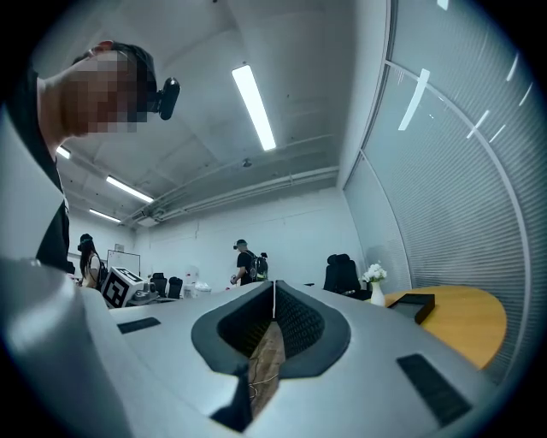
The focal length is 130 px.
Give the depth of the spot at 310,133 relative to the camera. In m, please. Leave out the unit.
2.413
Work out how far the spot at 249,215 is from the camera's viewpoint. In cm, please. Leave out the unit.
308.3
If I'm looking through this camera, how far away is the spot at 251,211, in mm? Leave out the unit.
3102
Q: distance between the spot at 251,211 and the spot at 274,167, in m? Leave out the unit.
1.210
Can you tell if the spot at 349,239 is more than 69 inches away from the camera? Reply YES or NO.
YES
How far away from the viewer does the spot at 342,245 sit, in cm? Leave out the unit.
232.3
